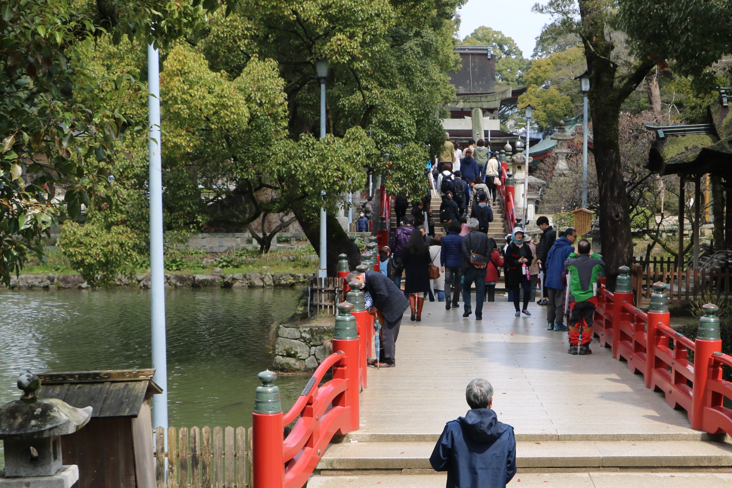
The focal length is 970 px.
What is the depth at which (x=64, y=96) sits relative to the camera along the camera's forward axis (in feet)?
23.0

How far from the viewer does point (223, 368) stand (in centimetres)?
2363

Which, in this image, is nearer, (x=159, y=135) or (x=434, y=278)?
(x=159, y=135)

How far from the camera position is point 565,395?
12.3m

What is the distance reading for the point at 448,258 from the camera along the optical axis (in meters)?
20.1

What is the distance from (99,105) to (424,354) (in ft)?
30.2

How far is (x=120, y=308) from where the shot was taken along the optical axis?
3555 centimetres

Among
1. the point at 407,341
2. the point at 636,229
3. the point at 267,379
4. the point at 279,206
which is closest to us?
the point at 267,379

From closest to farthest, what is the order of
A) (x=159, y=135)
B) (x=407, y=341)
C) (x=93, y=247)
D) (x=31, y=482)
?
1. (x=31, y=482)
2. (x=159, y=135)
3. (x=407, y=341)
4. (x=93, y=247)

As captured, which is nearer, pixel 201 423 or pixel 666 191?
pixel 201 423

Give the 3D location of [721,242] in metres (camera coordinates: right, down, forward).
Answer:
(9.26, -0.07, 24.54)

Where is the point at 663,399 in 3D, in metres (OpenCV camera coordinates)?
(3.79, 1.97, 11.97)

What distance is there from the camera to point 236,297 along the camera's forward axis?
3891 centimetres

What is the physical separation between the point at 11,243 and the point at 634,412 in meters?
7.58

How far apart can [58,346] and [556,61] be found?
43.6 m

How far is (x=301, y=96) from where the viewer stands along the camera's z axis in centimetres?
2555

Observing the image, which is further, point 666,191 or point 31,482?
point 666,191

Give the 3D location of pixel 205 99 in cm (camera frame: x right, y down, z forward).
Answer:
(-309, -281, 1968)

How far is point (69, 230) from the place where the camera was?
20088 mm

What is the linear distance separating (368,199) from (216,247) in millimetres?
7674

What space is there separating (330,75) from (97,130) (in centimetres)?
1832

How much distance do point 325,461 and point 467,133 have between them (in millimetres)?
55428

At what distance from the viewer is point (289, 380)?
72.3 feet
